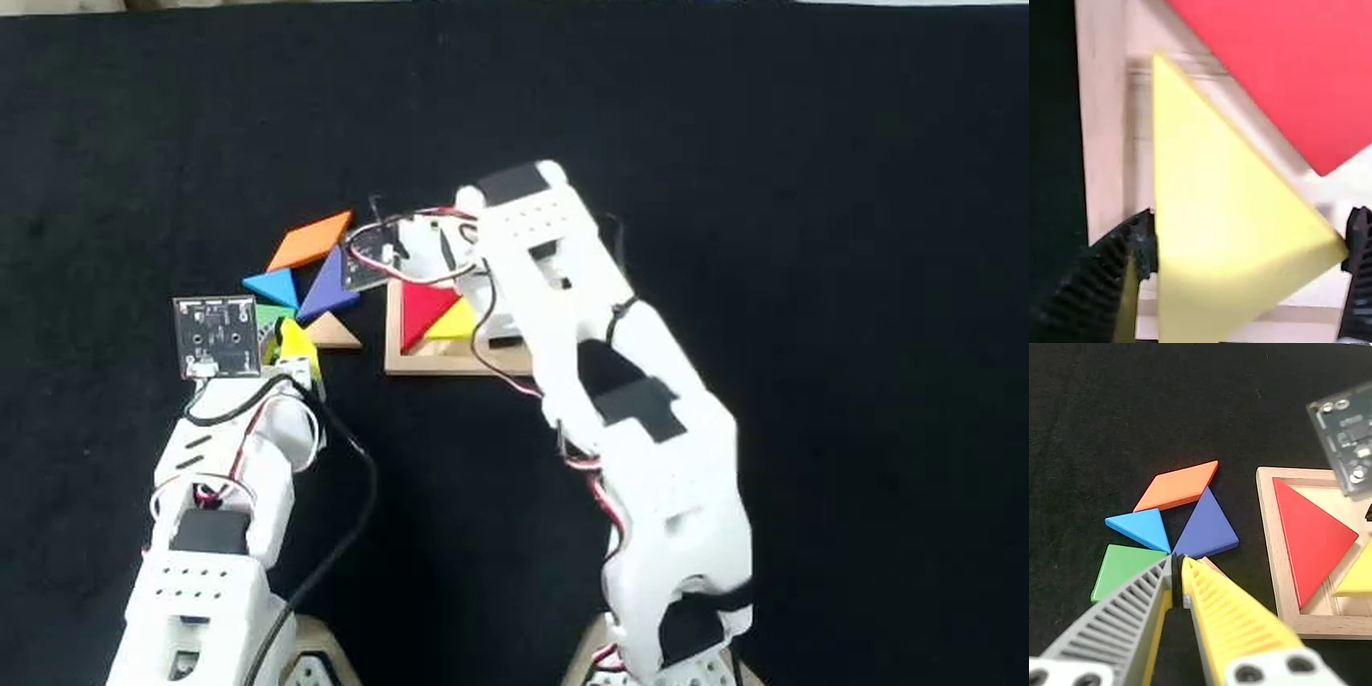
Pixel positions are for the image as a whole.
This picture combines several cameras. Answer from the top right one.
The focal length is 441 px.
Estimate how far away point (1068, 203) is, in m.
0.14
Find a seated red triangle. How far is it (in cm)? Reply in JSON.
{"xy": [1328, 44], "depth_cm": 11.4}
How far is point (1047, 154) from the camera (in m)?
0.13
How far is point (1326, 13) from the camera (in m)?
0.11
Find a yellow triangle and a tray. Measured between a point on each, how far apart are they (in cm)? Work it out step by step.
Yellow triangle: at (1221, 258), depth ~ 12.2 cm
Tray: at (1099, 82), depth ~ 11.6 cm
Offset across the image ~ 5.7 cm
Depth offset = 12.2 - 11.6 = 0.6 cm
Distance = sqrt(offset across the image**2 + depth offset**2) = sqrt(5.7**2 + 0.6**2) = 5.7 cm
